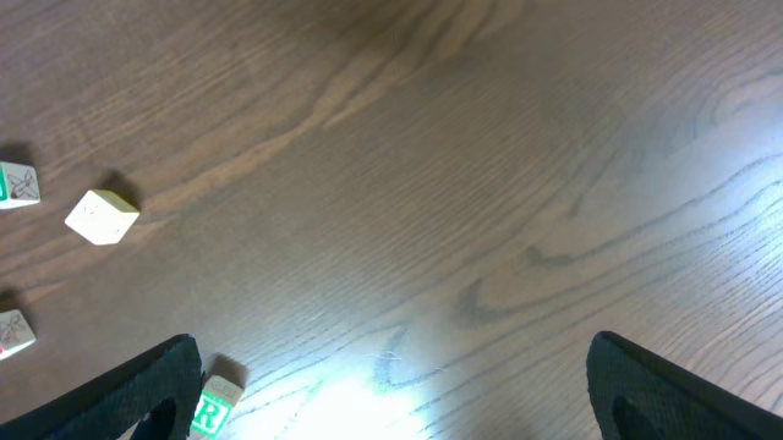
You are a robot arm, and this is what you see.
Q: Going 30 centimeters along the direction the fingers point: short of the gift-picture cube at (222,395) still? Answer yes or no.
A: No.
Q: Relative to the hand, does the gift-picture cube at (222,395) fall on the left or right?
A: left
